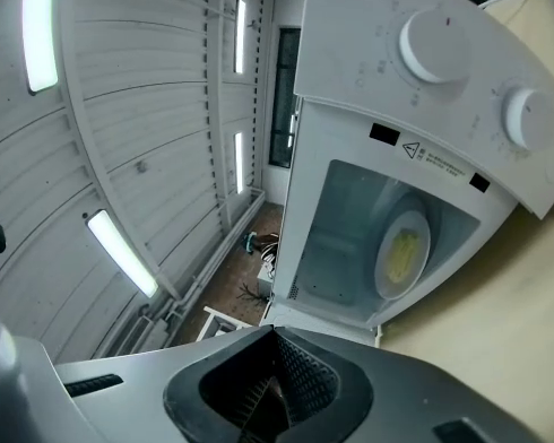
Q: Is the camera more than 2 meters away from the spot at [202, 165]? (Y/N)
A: Y.
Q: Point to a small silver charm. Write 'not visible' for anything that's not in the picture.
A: not visible
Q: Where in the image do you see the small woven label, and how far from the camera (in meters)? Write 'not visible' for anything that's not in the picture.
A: not visible
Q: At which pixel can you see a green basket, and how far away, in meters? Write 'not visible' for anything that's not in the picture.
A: not visible
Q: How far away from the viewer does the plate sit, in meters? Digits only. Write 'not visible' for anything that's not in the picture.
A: 0.24
